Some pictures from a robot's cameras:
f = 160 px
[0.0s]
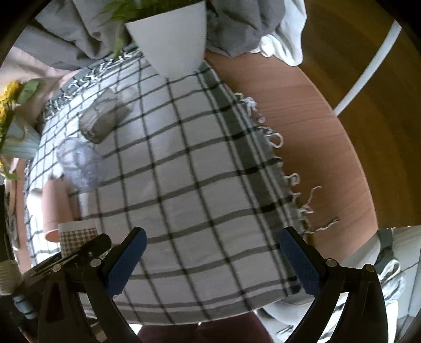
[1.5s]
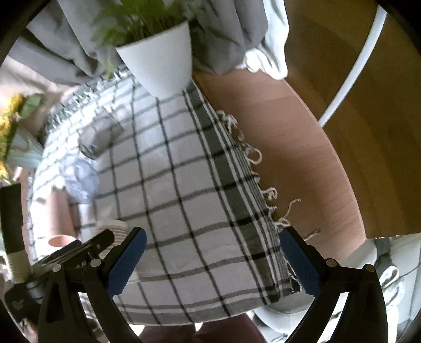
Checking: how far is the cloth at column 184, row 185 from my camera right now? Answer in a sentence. By my estimate, the cloth at column 184, row 185 is 246 mm from the camera.
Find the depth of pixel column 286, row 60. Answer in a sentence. In camera coordinates, pixel column 286, row 60 has a depth of 262 mm.
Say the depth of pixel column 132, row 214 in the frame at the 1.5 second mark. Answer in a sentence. Pixel column 132, row 214 in the frame at the 1.5 second mark has a depth from the camera of 240 mm.
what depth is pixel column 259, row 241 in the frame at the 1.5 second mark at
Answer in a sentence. The camera sees pixel column 259, row 241 in the frame at the 1.5 second mark at a depth of 211 mm.
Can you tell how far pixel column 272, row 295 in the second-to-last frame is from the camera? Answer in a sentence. Pixel column 272, row 295 in the second-to-last frame is at a depth of 174 mm.
